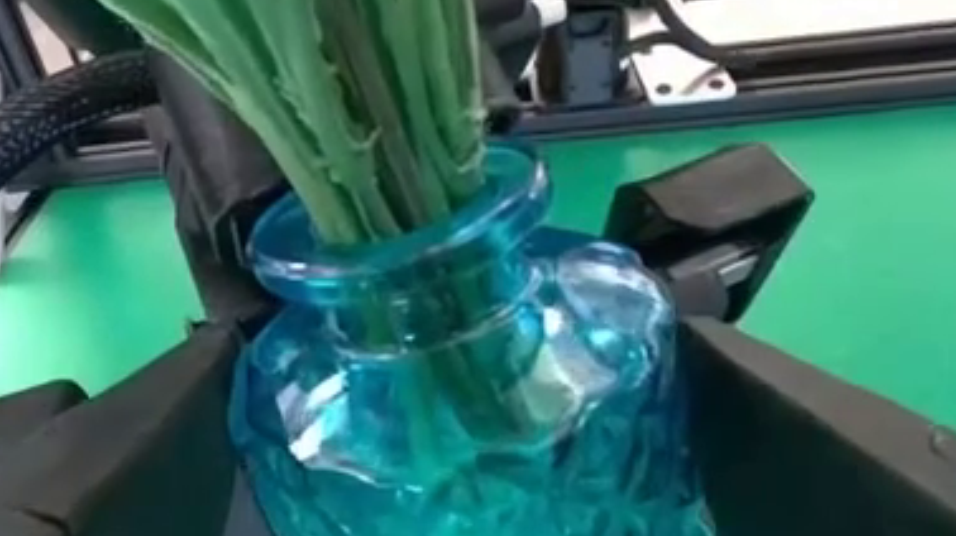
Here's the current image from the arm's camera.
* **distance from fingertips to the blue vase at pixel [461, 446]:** 2.4 centimetres
